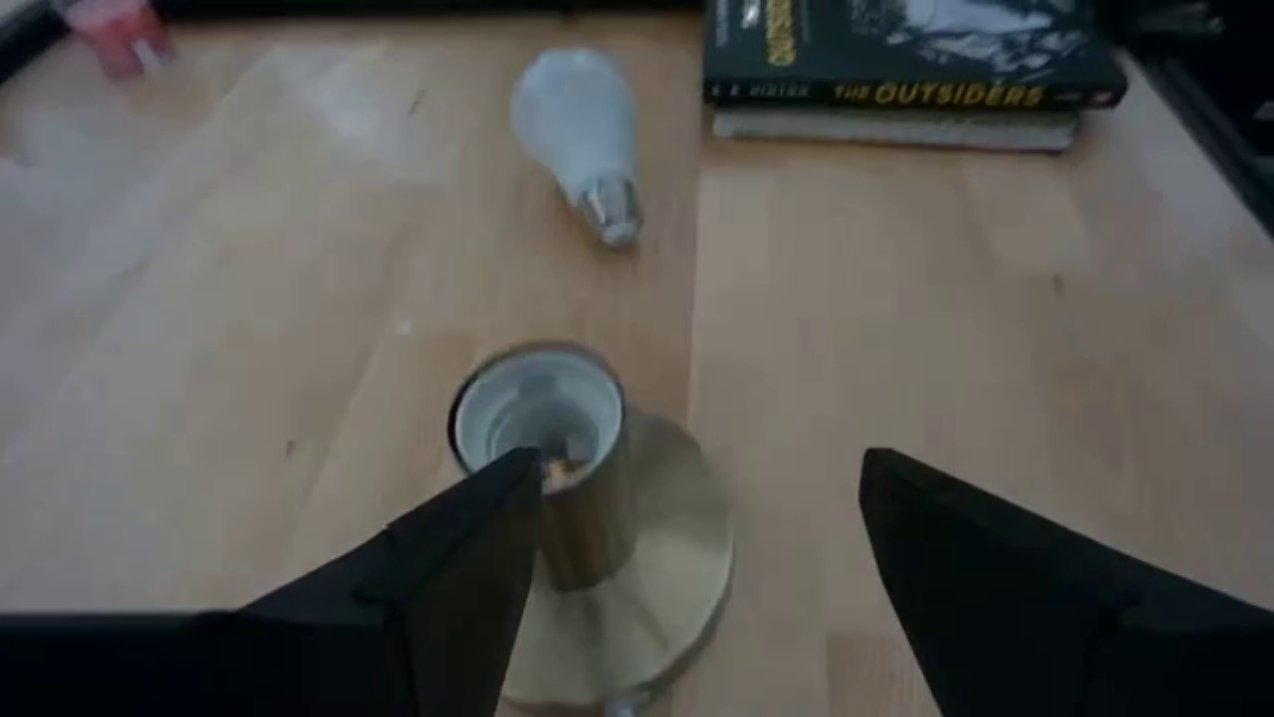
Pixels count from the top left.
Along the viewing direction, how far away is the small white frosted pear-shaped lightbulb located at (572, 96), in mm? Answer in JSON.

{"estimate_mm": 292}

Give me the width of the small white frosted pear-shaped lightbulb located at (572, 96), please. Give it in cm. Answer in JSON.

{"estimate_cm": 4.9}

